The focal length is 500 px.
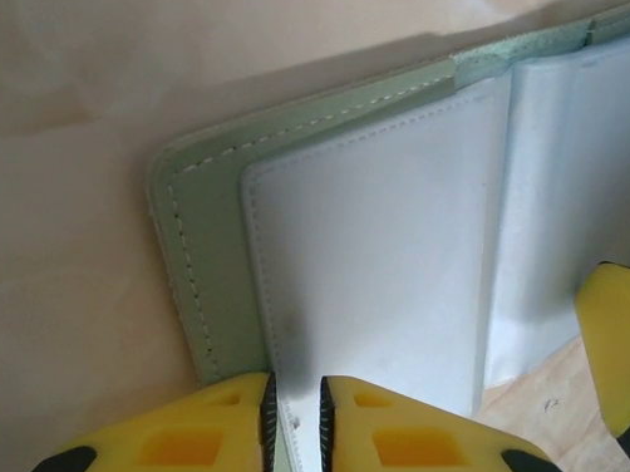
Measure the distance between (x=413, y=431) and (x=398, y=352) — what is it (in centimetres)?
4.2

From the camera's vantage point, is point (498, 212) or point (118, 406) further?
point (498, 212)

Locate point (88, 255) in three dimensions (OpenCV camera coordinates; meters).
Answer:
(-0.032, 0.003, 0.068)

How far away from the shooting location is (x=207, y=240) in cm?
7.6

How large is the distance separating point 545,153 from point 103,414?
4.10 inches

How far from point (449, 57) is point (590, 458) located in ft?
0.973

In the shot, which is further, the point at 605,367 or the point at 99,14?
the point at 605,367

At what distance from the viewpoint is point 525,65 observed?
100mm

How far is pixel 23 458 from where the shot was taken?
0.075m

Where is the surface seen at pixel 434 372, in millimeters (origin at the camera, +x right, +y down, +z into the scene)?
(30, 34, 127)

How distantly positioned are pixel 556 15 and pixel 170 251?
0.319ft

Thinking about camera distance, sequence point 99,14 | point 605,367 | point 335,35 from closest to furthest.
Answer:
1. point 99,14
2. point 335,35
3. point 605,367

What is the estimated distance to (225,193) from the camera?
0.243 feet

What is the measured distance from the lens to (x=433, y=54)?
0.091 metres

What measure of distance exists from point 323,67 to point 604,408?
0.112 meters

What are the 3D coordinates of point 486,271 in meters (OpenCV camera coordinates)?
(0.042, 0.009, 0.123)

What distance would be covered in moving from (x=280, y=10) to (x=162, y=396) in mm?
66

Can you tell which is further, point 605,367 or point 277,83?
point 605,367

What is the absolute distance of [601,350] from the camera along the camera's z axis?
0.132 m

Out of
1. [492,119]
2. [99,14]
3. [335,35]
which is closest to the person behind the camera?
[99,14]

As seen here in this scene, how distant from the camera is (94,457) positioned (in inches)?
2.42

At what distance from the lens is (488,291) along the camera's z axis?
0.420 feet

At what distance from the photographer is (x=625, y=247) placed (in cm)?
15.8
